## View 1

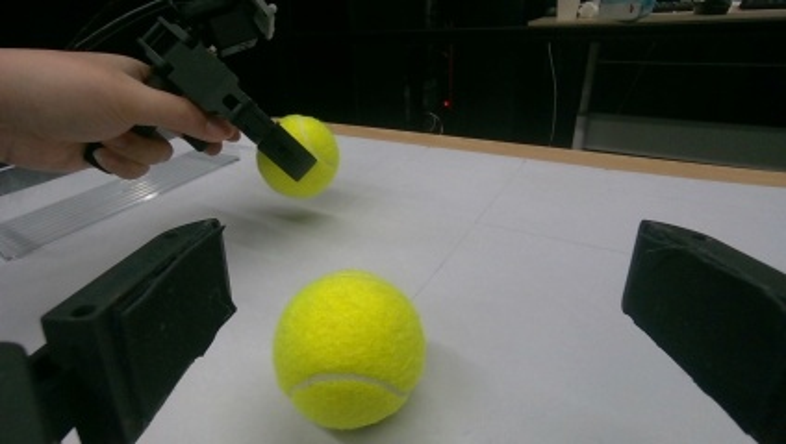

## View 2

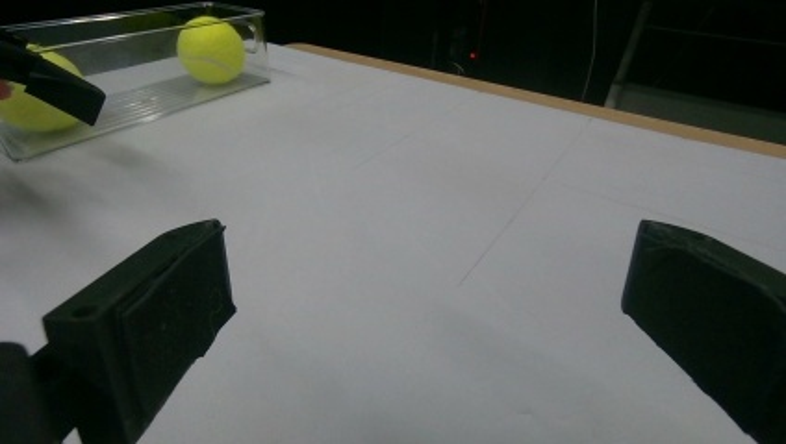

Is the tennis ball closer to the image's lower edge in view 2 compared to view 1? No
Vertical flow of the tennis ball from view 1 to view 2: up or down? Up
